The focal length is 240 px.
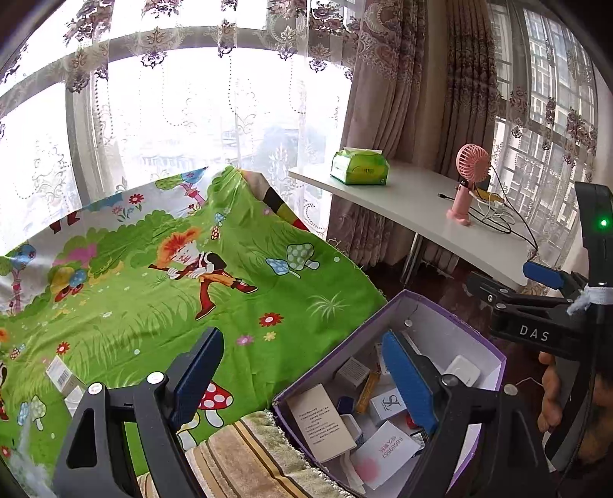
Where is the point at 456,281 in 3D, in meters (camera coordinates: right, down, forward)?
(1.106, 0.224, 1.491)

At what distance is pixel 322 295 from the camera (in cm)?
37.2

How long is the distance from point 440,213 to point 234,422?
0.57 meters

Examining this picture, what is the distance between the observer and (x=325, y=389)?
333mm

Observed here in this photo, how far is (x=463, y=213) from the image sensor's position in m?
0.47

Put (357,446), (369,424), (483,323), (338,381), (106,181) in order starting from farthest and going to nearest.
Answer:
(483,323) > (106,181) > (338,381) > (369,424) > (357,446)

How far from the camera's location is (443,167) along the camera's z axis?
1.15 metres

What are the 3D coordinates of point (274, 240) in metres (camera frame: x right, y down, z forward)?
(-0.061, -0.016, 0.451)

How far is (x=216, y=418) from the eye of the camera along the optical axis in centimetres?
20.5

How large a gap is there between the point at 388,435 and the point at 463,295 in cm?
152.1

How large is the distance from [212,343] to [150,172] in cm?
65.9

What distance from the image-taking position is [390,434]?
0.730ft

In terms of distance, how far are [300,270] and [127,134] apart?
0.59 metres

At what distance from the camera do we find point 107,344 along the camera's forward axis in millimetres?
254

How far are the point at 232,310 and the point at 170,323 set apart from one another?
0.10 metres

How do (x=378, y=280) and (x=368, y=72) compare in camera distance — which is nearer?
(x=368, y=72)

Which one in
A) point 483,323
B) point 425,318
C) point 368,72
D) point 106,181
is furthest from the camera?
point 483,323

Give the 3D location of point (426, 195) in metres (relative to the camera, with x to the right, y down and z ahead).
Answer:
(0.338, -0.155, 0.600)

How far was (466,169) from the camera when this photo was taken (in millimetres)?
410

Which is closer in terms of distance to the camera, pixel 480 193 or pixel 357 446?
pixel 357 446

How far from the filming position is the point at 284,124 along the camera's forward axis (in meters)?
0.73

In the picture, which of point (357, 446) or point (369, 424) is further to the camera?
point (369, 424)

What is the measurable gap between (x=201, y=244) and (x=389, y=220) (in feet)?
3.29
